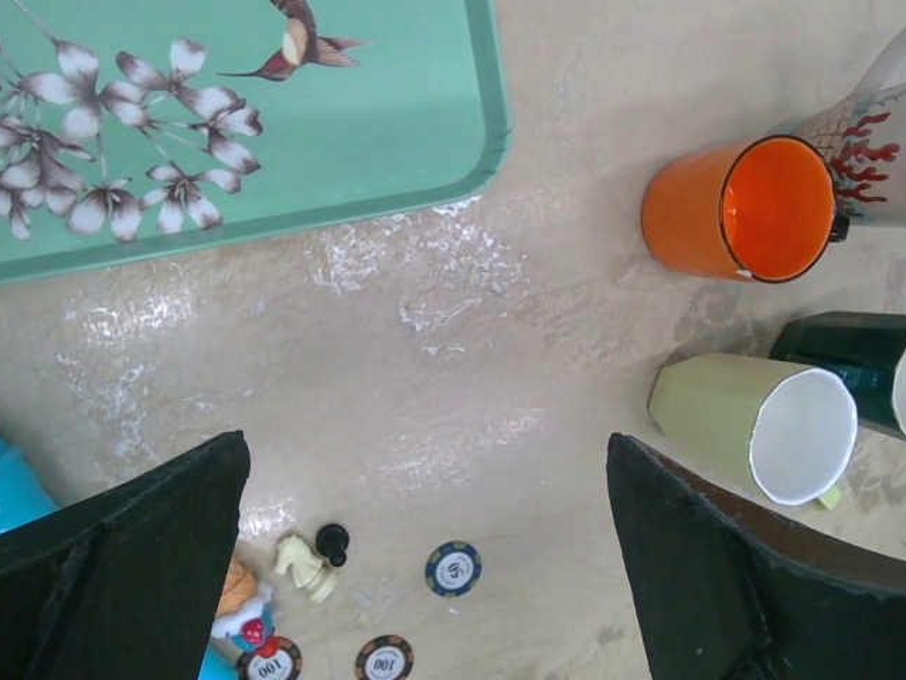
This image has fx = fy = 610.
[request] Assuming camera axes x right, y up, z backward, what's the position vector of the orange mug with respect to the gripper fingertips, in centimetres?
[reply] (21.1, 11.6, -29.0)
